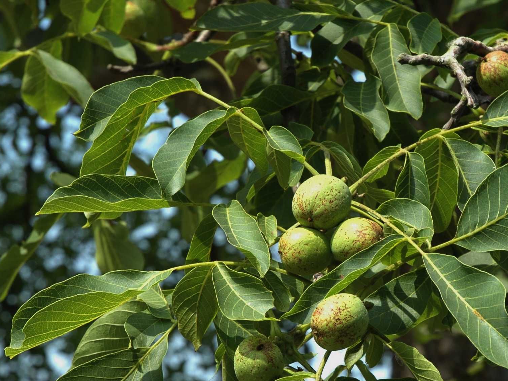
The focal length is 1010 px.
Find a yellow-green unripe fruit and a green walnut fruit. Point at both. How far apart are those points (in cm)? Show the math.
Yellow-green unripe fruit: pixel (339, 321), depth ≈ 71.9 cm
Green walnut fruit: pixel (321, 202), depth ≈ 76.6 cm
Offset across the image ≈ 8.8 cm
Depth offset = 76.6 - 71.9 = 4.7 cm
Total distance = √(offset across the image² + depth offset²) = √(8.8² + 4.7²) = 10.0 cm
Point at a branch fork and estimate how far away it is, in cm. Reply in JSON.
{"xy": [483, 50], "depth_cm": 89.2}
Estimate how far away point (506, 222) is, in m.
0.762
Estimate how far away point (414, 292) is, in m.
0.770
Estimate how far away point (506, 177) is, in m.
0.761
